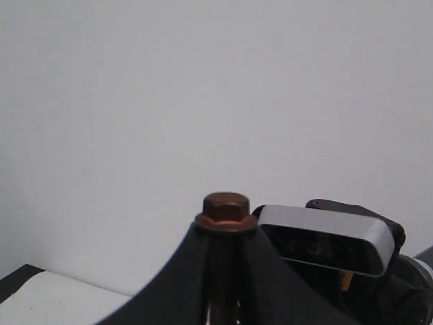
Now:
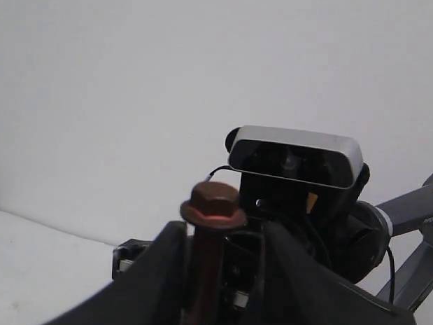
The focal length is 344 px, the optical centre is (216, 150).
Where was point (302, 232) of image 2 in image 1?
moved
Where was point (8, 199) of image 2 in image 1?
[57, 261]
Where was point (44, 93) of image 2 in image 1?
[86, 160]
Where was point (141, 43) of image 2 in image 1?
[169, 108]
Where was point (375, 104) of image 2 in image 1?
[404, 143]
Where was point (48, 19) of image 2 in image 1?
[88, 96]
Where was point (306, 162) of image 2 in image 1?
moved
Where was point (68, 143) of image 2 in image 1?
[109, 204]
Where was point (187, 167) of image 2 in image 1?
hidden
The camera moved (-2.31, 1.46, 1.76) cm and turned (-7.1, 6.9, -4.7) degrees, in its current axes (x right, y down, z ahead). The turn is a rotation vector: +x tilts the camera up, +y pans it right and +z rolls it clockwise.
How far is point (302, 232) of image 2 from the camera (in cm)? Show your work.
Match in image 1: it moved, so can't triangulate
Depth by eye ≈ 20.8 cm
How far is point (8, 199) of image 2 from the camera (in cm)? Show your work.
Match in image 1: (57, 261)
Lens distortion: small
Corrected for the turn = (57, 261) rotated by (7.1, -6.9, 4.7) degrees = (2, 206)
Disparity in y = 206 − 199 = 7 px, too small to triangulate
Depth by eye ≈ 66.4 cm
